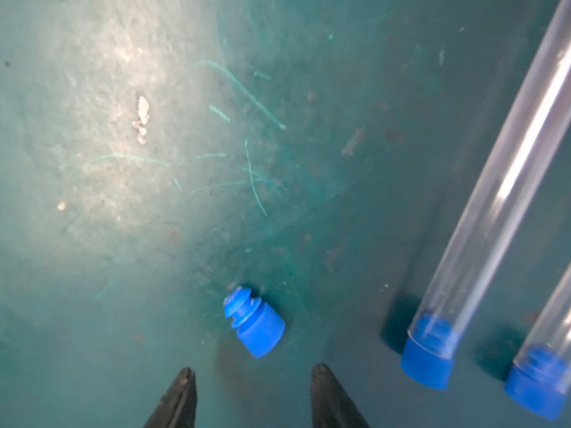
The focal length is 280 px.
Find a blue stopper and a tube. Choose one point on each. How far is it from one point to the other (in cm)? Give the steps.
Blue stopper: at (259, 327), depth ≈ 10.5 cm
Tube: at (423, 353), depth ≈ 10.3 cm
Difference in the image plane ≈ 6.0 cm
Depth difference = 10.5 - 10.3 = 0.2 cm
Total distance = √(difference in the image plane² + depth difference²) = √(6.0² + 0.2²) = 6.0 cm
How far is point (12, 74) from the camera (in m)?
0.091
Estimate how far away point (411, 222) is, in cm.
10.2
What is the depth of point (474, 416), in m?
0.121
